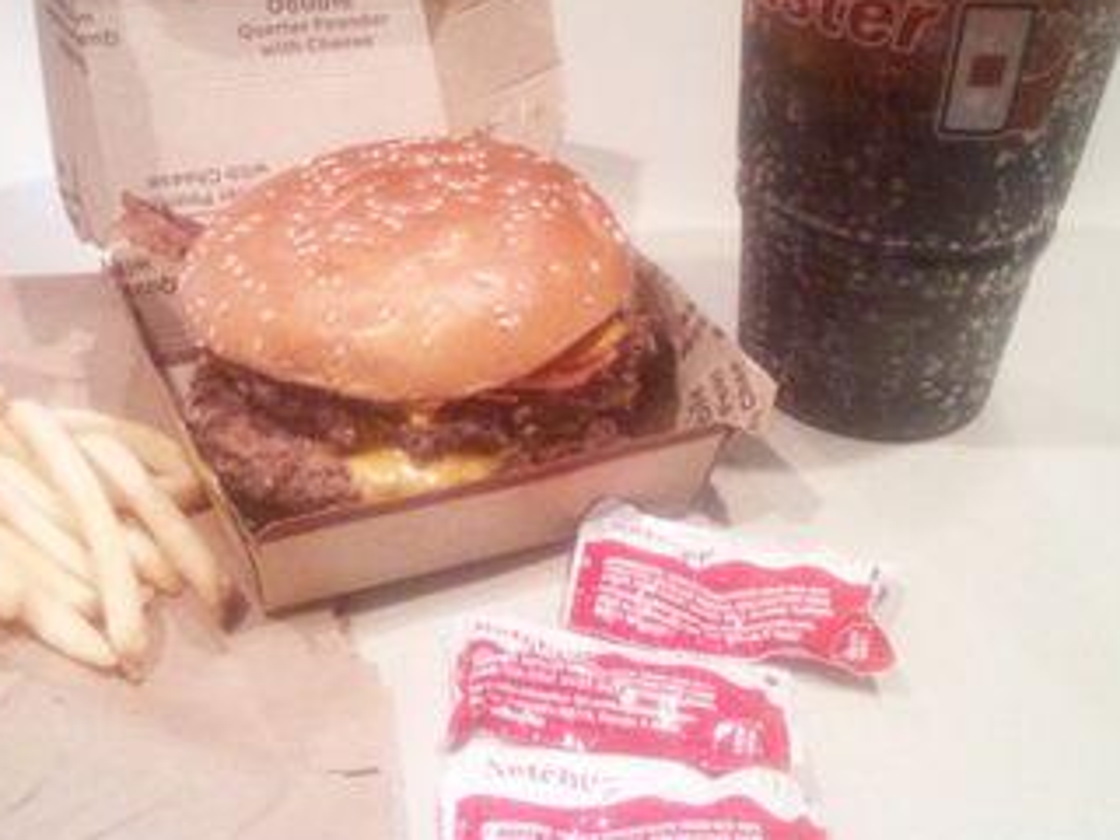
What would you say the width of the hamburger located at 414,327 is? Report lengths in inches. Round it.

4

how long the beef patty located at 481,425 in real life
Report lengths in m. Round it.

0.10

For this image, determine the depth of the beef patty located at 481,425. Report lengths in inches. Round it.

17

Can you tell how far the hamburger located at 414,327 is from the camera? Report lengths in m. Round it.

0.42

